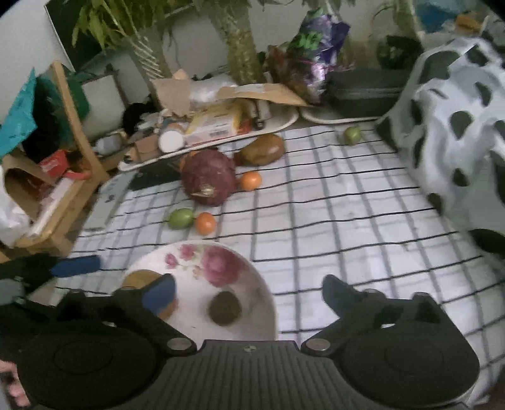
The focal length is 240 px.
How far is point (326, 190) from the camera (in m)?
0.293
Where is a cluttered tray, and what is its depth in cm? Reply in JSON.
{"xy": [284, 123], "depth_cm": 42.4}
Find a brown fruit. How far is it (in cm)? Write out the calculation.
Pixel: (262, 150)
Edge pixels: (253, 140), (265, 165)
Apparent size = √((265 − 253)² + (165 − 140)²) = 28 px
True size ≈ 4.3 cm
Distance from the camera = focal length × true size / apparent size = 240 × 4.3 / 28 = 36.9 cm
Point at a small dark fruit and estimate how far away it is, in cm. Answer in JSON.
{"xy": [224, 308], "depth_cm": 19.7}
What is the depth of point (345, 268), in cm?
21.7
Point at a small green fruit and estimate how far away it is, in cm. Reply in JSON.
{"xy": [352, 135], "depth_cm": 33.0}
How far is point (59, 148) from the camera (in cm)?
70.3
